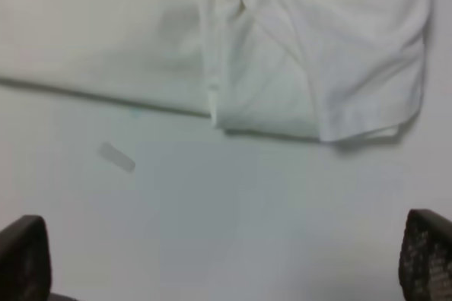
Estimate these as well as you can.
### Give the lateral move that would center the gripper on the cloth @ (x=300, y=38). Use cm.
Right 7.0 centimetres.

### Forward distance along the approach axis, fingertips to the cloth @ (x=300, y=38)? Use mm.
Around 233 millimetres.

